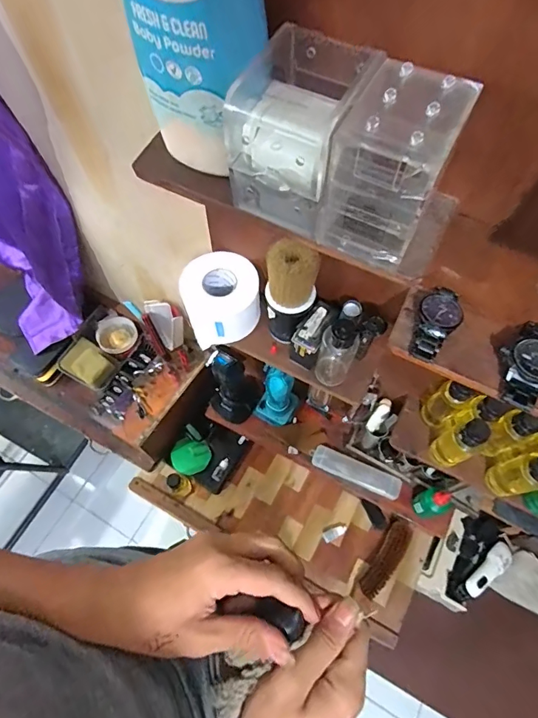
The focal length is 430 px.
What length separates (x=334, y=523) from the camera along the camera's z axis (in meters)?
0.84

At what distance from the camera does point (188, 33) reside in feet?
0.79

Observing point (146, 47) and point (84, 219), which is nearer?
point (146, 47)

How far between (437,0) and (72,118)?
1.451ft

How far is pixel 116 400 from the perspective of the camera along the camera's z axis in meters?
0.86

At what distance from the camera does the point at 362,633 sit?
11.34 inches

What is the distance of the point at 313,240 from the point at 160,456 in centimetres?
68.8

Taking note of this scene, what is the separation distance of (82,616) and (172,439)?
616 millimetres

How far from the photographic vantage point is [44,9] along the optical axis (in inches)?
15.89

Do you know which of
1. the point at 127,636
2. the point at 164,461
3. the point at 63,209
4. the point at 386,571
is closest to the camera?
the point at 127,636

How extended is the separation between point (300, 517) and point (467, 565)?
0.40m

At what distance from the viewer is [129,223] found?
69.2 centimetres

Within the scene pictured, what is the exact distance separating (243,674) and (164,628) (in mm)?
63

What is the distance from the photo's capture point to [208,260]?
1.703 ft

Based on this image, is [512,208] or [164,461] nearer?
[512,208]

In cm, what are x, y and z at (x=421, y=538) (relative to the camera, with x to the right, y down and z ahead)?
(29.3, 34.4, 81.9)

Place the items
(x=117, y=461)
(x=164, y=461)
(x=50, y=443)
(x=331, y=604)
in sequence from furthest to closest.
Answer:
(x=117, y=461) > (x=50, y=443) > (x=164, y=461) > (x=331, y=604)

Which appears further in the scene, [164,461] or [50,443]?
[50,443]

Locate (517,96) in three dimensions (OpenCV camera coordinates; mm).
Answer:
(146, -154, 252)

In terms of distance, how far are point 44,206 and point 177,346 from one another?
0.33m

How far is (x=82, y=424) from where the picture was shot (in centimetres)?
91.9

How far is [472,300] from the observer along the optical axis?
0.40 meters

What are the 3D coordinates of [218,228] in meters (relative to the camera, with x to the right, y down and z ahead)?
(-0.061, -0.156, 0.512)
